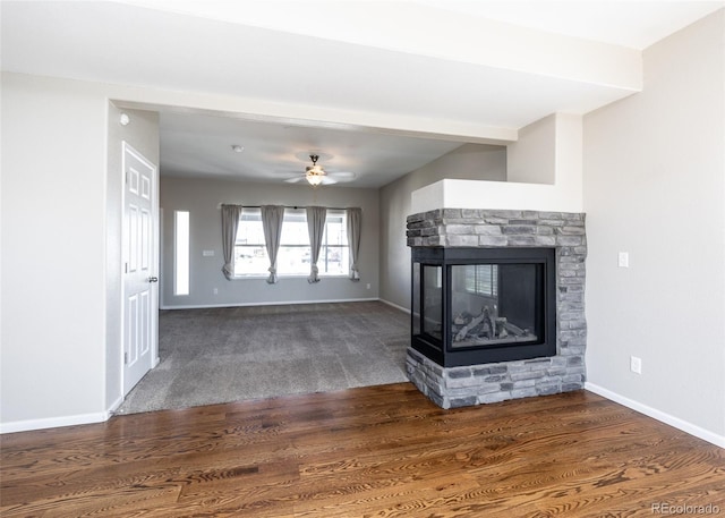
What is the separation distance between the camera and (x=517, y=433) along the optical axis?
236 centimetres

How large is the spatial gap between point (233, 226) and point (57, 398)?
5302 millimetres

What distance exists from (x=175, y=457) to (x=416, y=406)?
1.70 m

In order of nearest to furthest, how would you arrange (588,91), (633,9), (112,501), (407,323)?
(112,501), (633,9), (588,91), (407,323)

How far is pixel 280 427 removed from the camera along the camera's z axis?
2.45m

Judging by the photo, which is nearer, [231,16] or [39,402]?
[231,16]

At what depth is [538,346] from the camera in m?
3.04

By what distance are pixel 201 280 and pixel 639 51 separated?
7.63m

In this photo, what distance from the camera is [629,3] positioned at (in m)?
2.15

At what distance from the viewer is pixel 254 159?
5684 mm

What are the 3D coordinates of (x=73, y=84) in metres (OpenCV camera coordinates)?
(-2.04, -1.23, 2.46)

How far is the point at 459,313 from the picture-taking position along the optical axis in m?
2.99

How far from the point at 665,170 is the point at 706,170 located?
0.25 metres

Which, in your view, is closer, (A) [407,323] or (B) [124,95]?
(B) [124,95]

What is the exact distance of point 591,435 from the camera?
2330 mm

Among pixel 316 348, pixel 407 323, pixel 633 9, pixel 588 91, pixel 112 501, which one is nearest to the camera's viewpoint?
pixel 112 501

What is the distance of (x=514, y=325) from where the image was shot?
3.19m

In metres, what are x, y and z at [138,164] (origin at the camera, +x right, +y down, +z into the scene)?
(-2.03, -0.85, 3.16)

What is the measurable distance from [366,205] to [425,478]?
686cm

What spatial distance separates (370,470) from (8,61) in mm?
3380

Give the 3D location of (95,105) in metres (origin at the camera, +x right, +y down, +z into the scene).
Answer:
(-1.92, -1.10, 2.50)

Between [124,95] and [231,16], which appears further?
[124,95]

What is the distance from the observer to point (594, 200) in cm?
304
